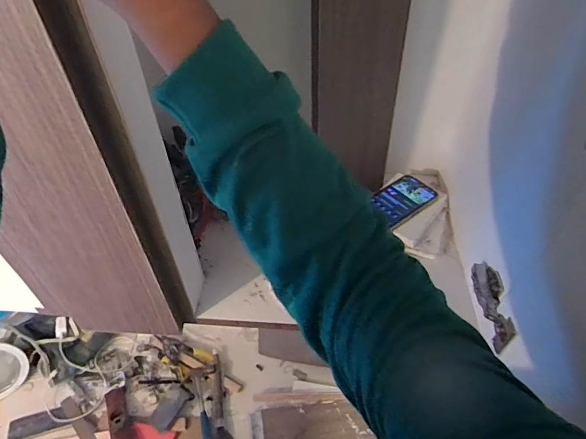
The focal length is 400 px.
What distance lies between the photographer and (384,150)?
0.734 metres

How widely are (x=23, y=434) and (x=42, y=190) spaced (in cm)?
101.5

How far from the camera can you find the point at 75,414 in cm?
109.2

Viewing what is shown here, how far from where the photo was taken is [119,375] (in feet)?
3.802

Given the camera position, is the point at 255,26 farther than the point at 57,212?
Yes

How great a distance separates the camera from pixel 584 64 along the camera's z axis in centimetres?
38.6

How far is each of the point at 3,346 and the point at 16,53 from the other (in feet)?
3.683

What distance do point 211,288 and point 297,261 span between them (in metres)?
0.399

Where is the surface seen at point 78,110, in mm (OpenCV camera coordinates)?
(-180, -91, 332)

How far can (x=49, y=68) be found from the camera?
0.307 metres

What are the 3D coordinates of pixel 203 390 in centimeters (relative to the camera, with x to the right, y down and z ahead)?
(-25.2, 48.0, 111.9)

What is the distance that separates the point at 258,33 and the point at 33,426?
1165 mm

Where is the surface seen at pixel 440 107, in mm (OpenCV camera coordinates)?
(257, -195, 702)

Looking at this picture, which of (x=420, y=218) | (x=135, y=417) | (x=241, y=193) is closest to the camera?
(x=241, y=193)

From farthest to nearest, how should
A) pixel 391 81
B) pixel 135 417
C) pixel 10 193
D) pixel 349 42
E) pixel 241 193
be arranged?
pixel 135 417
pixel 391 81
pixel 349 42
pixel 10 193
pixel 241 193

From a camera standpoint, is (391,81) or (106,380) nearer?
(391,81)

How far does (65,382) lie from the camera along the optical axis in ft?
3.736

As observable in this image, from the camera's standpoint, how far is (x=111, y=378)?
1.150 m

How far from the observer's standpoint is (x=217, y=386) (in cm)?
113.0

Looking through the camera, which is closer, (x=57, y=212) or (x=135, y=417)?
(x=57, y=212)

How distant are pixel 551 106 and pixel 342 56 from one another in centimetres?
27.3

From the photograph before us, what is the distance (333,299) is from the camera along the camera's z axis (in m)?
0.302
